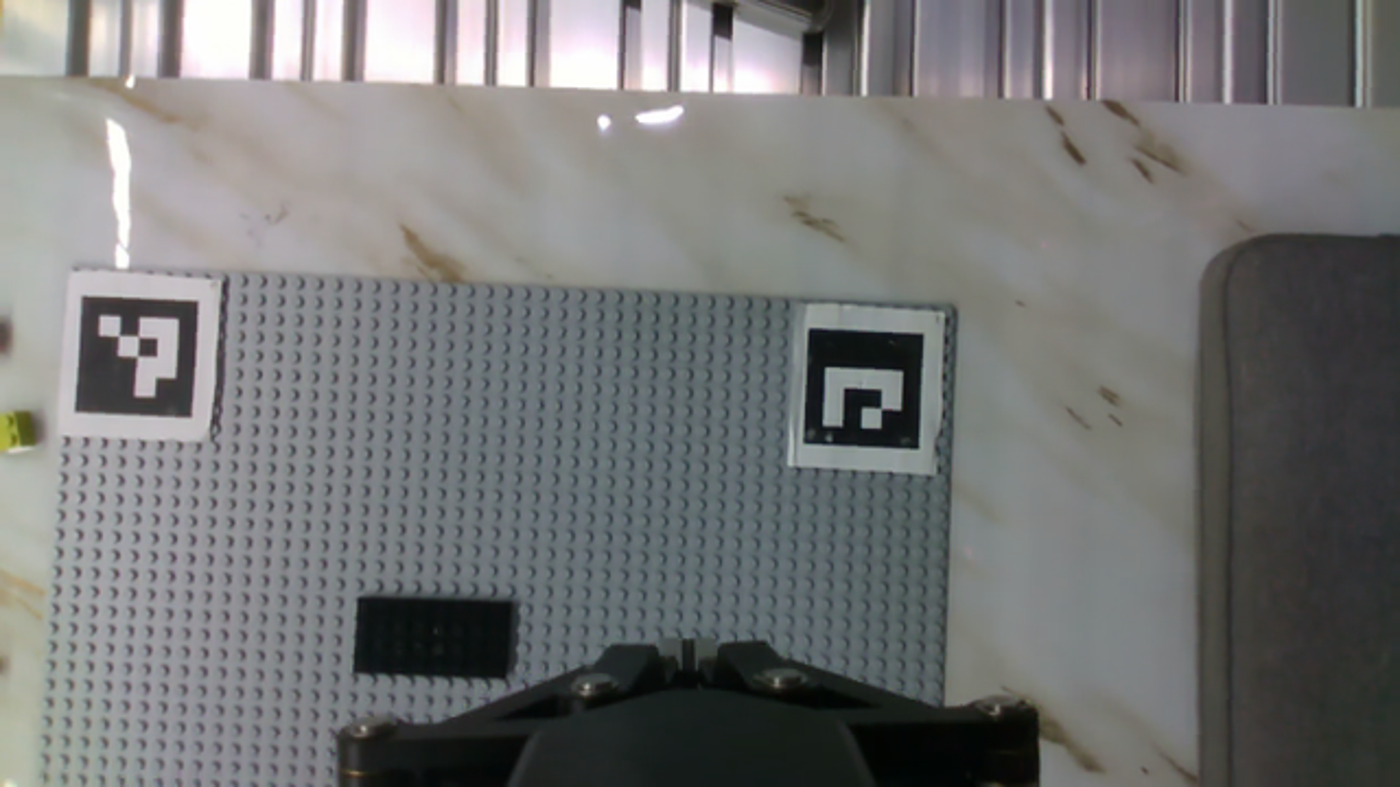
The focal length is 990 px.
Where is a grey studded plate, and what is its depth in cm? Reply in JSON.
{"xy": [484, 440], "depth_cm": 42.5}
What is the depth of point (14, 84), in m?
0.430
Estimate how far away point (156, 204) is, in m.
0.429
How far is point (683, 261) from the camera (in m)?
0.428
